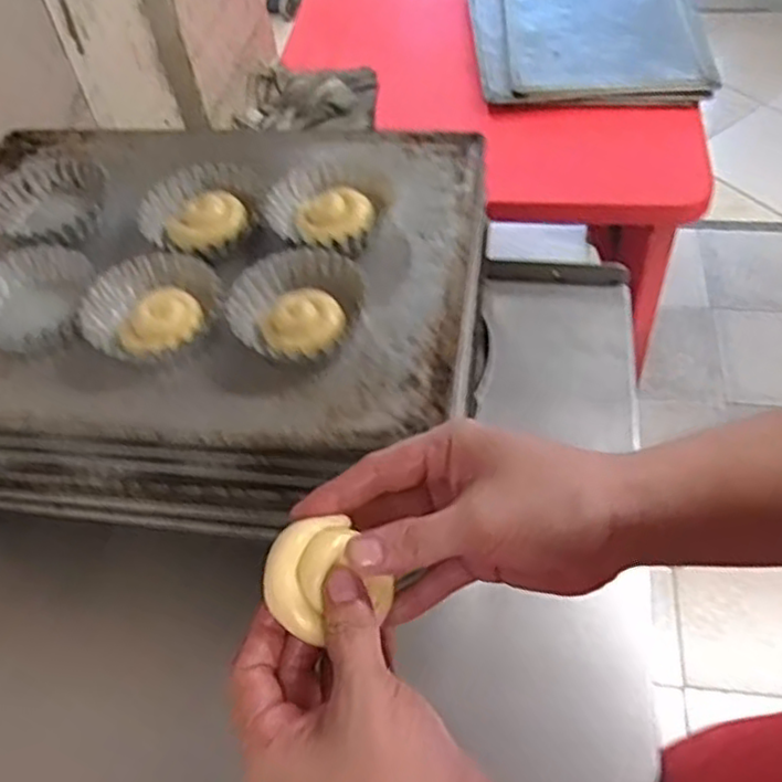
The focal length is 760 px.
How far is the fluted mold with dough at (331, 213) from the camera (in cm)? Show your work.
Opposite edges: (269, 189), (383, 218)
Physical size ≈ 9.3 cm
Apparent size = √((383 − 269)² + (218 − 189)²) = 118 px
Depth = focal length × physical size / apparent size = 760 × 9.3 / 118 = 59.9 cm
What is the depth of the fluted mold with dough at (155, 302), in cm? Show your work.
Opposite edges: (79, 307), (222, 307)
Physical size ≈ 10.5 cm
Apparent size = 222 − 79 = 143 px
Depth = focal length × physical size / apparent size = 760 × 10.5 / 143 = 55.8 cm
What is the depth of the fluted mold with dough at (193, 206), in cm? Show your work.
Opposite edges: (138, 213), (260, 213)
Physical size ≈ 9.9 cm
Apparent size = 260 − 138 = 122 px
Depth = focal length × physical size / apparent size = 760 × 9.9 / 122 = 61.7 cm
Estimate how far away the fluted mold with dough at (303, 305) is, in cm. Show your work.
Opposite edges: (225, 305), (362, 305)
Physical size ≈ 9.7 cm
Apparent size = 362 − 225 = 137 px
Depth = focal length × physical size / apparent size = 760 × 9.7 / 137 = 53.8 cm
